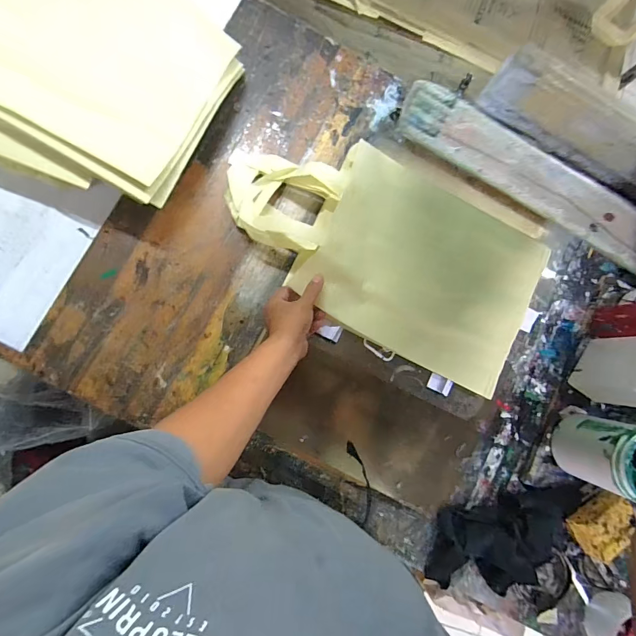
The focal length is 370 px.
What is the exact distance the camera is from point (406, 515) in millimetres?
607

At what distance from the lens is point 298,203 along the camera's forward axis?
2.088 ft

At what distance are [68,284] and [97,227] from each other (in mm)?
102

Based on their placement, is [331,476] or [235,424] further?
[331,476]

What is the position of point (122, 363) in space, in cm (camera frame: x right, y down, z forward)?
(-30.9, 7.3, 58.2)

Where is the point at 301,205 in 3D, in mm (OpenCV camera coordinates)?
(-29, -194, 636)

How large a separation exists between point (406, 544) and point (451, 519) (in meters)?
0.085

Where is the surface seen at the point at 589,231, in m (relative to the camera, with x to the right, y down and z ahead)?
(0.213, -0.068, 0.289)

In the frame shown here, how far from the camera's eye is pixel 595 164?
0.922ft

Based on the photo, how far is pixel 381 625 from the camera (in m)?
0.269

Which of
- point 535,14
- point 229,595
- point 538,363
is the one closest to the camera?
point 229,595

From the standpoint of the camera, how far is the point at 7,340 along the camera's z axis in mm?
563

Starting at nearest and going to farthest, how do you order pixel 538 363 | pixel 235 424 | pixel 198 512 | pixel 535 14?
pixel 198 512, pixel 235 424, pixel 538 363, pixel 535 14

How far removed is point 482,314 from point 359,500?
37.8 cm

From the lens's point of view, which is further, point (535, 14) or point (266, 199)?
point (535, 14)

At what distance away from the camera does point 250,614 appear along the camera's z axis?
7.97 inches

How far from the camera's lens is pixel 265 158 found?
2.081 feet

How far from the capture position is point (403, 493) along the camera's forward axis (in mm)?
612

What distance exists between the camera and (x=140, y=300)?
23.38 inches

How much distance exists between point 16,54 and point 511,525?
1074 millimetres

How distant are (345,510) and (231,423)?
311 mm

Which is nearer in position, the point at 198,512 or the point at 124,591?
the point at 124,591

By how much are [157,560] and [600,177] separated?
408 millimetres
